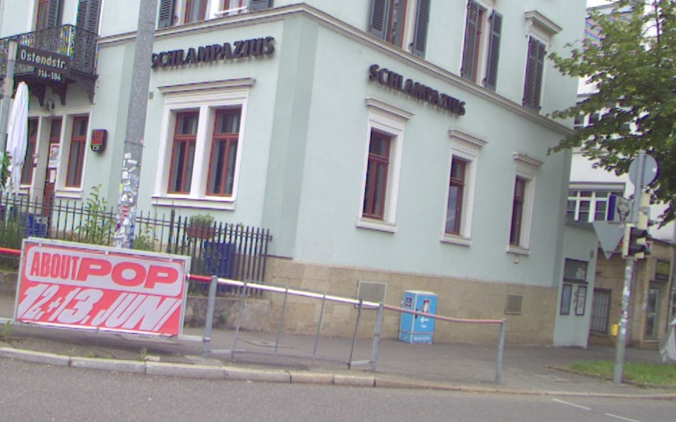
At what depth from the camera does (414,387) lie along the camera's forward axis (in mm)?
9353

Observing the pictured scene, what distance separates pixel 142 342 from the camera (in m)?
8.54

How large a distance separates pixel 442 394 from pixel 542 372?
5464 millimetres

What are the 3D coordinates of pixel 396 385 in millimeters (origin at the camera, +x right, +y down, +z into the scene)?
(742, 2187, 9176)

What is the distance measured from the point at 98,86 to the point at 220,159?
13.0ft

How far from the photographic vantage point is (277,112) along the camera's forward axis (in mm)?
12698

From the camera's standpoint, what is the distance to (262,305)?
1207 centimetres

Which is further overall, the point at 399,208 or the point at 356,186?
the point at 399,208

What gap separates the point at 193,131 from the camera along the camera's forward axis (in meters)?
14.4

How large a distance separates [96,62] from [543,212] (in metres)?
12.5

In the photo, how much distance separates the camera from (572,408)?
10.3m

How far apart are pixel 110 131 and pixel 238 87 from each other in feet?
12.5

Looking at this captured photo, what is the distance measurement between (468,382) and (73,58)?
11.5m

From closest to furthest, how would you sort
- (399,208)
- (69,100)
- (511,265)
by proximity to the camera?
(399,208) < (69,100) < (511,265)

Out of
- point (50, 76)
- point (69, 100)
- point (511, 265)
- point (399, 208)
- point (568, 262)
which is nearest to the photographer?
point (50, 76)

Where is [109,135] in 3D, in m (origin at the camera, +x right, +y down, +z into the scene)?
(-5.16, -1.64, 15.29)

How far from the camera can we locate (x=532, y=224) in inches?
775

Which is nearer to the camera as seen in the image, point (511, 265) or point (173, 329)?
point (173, 329)

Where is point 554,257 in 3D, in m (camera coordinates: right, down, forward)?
(6.06, 1.30, 20.85)

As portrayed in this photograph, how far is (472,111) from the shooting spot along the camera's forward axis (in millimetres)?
17169

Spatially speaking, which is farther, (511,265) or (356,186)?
(511,265)

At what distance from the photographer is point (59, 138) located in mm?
17009

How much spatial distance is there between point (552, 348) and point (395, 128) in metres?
9.16
